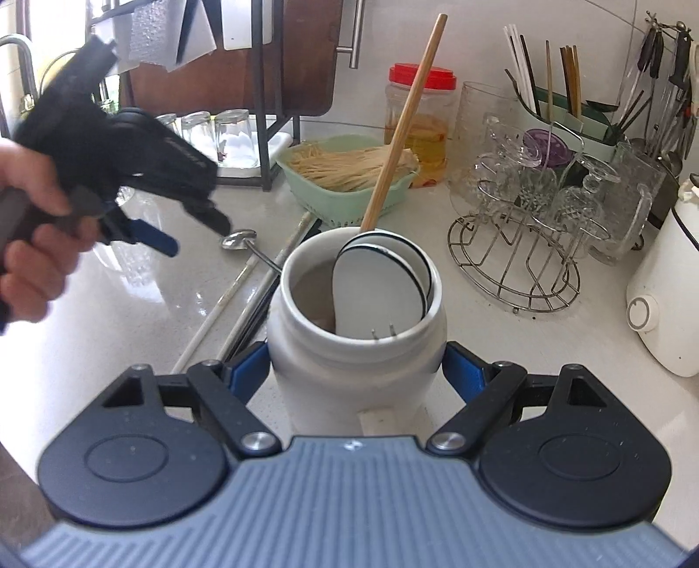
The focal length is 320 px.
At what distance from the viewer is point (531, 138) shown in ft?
0.91

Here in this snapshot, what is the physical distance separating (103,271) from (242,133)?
0.27 metres

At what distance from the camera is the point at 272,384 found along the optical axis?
224 millimetres

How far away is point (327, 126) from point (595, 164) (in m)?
0.42

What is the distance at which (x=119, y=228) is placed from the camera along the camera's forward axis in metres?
0.21

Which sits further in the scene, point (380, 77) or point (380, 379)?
point (380, 77)

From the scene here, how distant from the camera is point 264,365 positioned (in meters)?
0.12

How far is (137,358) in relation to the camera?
0.733 feet

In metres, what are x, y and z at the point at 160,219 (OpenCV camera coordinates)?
(-0.251, -0.063, 0.361)

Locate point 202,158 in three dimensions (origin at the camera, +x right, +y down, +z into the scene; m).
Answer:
(-0.099, -0.071, 0.186)

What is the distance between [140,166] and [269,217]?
0.702 ft

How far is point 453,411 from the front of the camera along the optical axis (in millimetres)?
213

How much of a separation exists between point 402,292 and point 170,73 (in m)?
0.53

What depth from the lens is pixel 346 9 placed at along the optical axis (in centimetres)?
34.5

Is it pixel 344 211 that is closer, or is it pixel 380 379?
pixel 380 379

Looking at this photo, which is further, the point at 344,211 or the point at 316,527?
the point at 344,211

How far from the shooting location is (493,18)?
333mm

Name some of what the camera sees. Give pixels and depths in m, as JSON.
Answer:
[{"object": "spoon", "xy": [238, 240], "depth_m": 0.325}]
